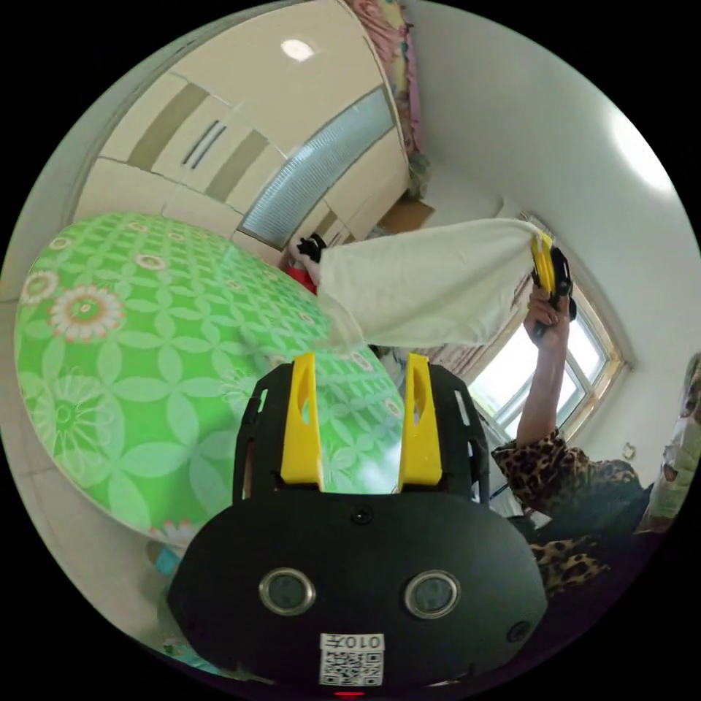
(1) Say the depth of the spot at pixel <359, 382>.
A. 0.565m
B. 0.302m
C. 0.162m
Solution: A
(2) the spot at pixel <385, 455> or the spot at pixel <387, 188> nearer to camera
A. the spot at pixel <385, 455>
B. the spot at pixel <387, 188>
Solution: A
(3) Length of the straight line joining the spot at pixel <509, 368> and the spot at pixel <192, 503>?
A. 26.034m
B. 2.953m
C. 6.100m
D. 12.602m
Solution: B
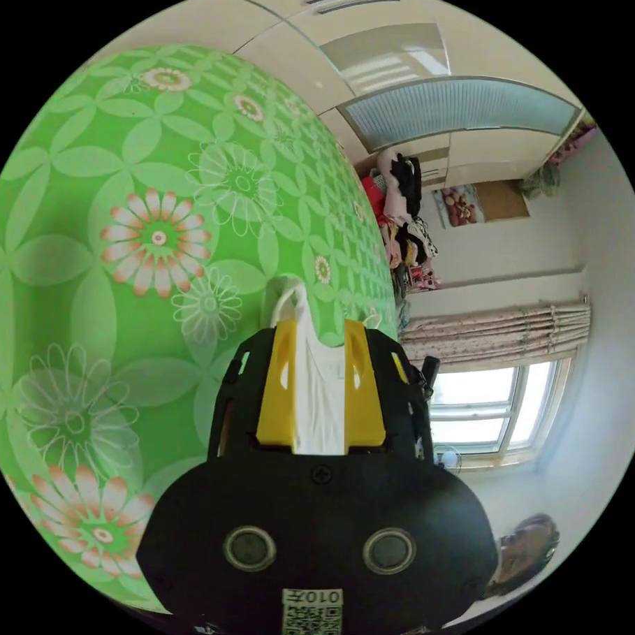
(4) Say the depth of the spot at pixel <452, 191>.
A. 3.133m
B. 1.525m
Solution: B
(5) the spot at pixel <305, 215> or the spot at pixel <394, 200> nearer to camera
A. the spot at pixel <394, 200>
B. the spot at pixel <305, 215>
Solution: B
(6) Length of the straight line joining the spot at pixel <394, 200> and the spot at pixel <305, 215>?
A. 1.942m
B. 0.443m
C. 0.211m
D. 0.927m
Solution: D
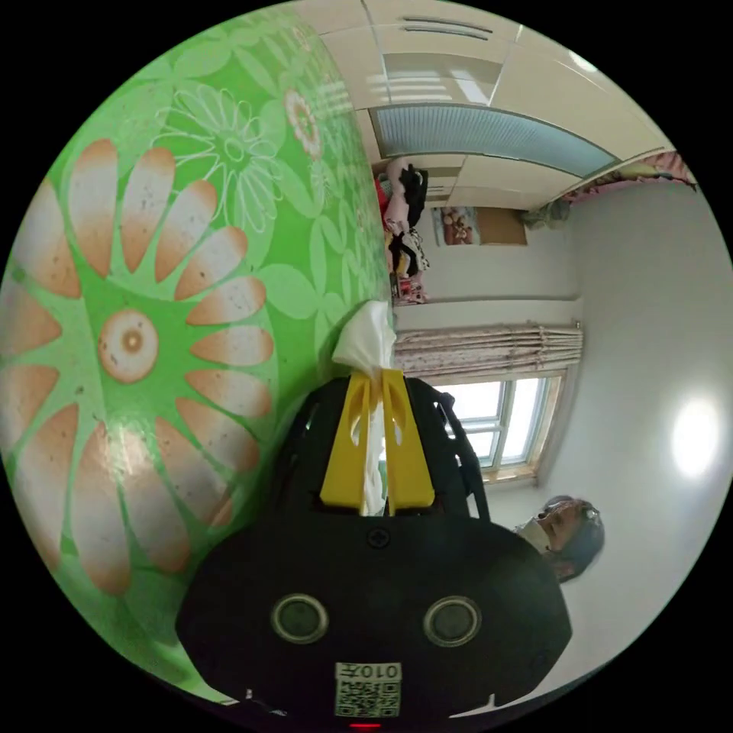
(7) Say the depth of the spot at pixel <402, 279>.
A. 2.091m
B. 0.508m
C. 0.251m
D. 1.031m
Solution: A
(8) the spot at pixel <356, 212> or the spot at pixel <537, 336> nearer to camera
A. the spot at pixel <537, 336>
B. the spot at pixel <356, 212>
Solution: B
(9) Length of the straight line joining the spot at pixel <534, 294> and the spot at pixel <483, 306>?
A. 0.406m
B. 0.694m
C. 1.187m
Solution: B
